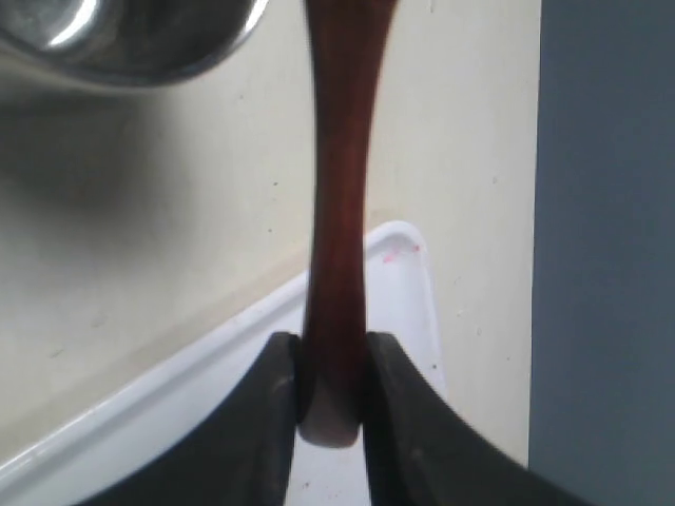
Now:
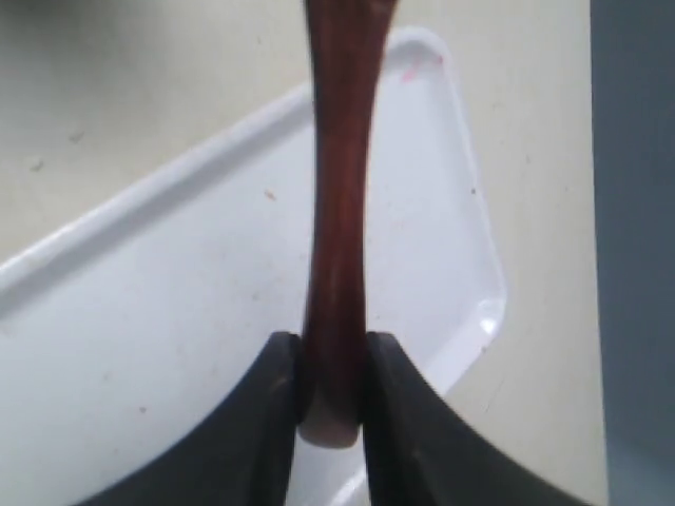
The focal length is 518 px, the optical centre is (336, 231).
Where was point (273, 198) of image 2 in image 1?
hidden
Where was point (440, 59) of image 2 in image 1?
[417, 248]
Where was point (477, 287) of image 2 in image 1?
hidden
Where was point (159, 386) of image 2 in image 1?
out of view
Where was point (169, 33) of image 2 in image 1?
[197, 231]
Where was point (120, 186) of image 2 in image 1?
[129, 371]
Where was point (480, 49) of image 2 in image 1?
[447, 234]
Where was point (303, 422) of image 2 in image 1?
on the gripper
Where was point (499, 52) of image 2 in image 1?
[461, 236]
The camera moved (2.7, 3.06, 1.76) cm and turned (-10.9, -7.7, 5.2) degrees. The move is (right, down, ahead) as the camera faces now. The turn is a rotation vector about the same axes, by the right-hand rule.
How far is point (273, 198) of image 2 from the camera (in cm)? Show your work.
Match in image 1: hidden, so can't triangulate
Estimated depth ≈ 19.9 cm
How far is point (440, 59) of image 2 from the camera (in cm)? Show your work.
Match in image 1: (417, 248)
Lens distortion: small
With the camera's turn undone = (417, 248) rotated by (10.9, 7.7, -5.2) degrees = (489, 137)
Shift in y = 137 - 59 = 78 px
Pixels from centre = 137 - 231 = -94 px
Depth = (focal length × move down - pixels from centre × move ahead) / shift = (518 × 3.06 - (-94) × 1.76) / 78 = (1585.08 - (-165.44)) / 78 = 1750.52 / 78 = 22.4 cm
